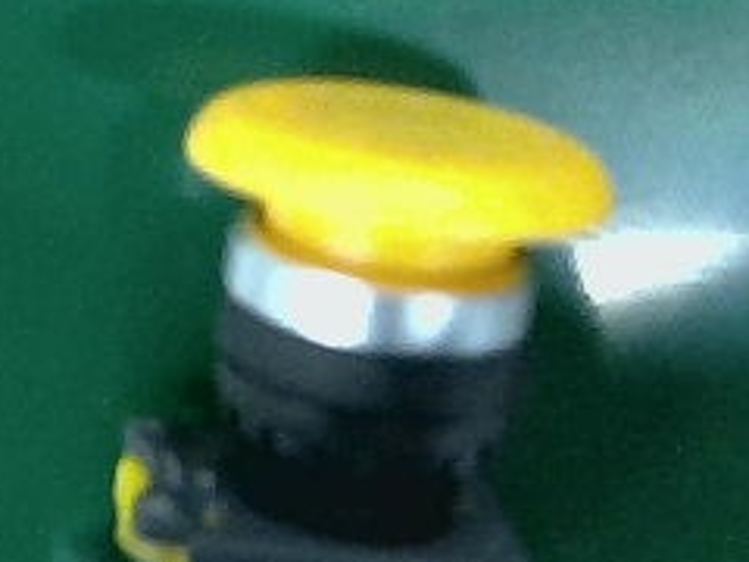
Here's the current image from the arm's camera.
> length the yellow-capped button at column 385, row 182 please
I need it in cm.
3.9
